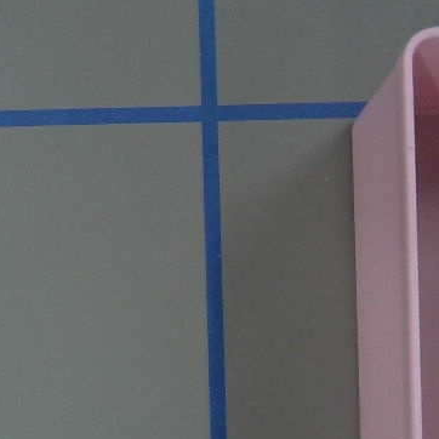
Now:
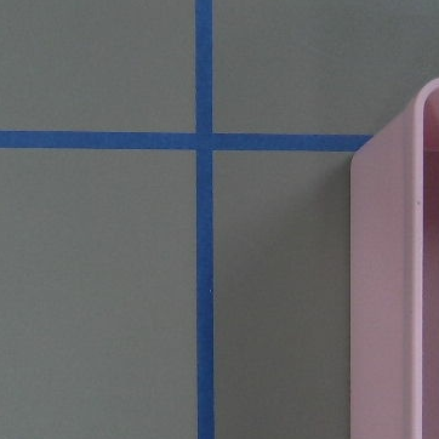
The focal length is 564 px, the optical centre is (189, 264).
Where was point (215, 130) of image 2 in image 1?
[220, 102]
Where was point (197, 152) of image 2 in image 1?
[203, 124]
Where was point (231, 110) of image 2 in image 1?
[234, 84]
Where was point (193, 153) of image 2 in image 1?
[199, 125]
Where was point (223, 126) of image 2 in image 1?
[228, 98]
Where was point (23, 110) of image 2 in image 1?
[37, 91]
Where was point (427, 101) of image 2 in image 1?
[419, 55]
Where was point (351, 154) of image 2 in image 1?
[352, 121]
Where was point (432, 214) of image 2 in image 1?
[436, 178]
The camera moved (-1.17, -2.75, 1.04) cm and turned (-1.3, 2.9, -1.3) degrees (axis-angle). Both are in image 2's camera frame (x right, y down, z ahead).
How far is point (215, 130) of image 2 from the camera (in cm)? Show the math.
In image 1: (220, 102)
Lens distortion: small
Without the rotation = (220, 102) rotated by (1.3, -2.9, 1.3) degrees = (195, 89)
Disparity in y = 89 - 130 = -41 px
Pixels from centre = 89 - 264 = -175 px
Depth = (focal length * move down - pixels from centre * move ahead) / disparity = (564 * (-2.75) - (-175) * 1.04) / (-41) = (-1551 - (-182)) / (-41) = -1369 / (-41) = 33.4 cm
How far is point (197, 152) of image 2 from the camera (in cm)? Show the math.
In image 1: (203, 124)
Lens distortion: small
Without the rotation = (203, 124) rotated by (1.3, -2.9, 1.3) degrees = (178, 110)
Disparity in y = 110 - 152 = -42 px
Pixels from centre = 110 - 264 = -154 px
Depth = (focal length * move down - pixels from centre * move ahead) / disparity = (564 * (-2.75) - (-154) * 1.04) / (-42) = (-1551 - (-160.16)) / (-42) = -1390.84 / (-42) = 33.1 cm
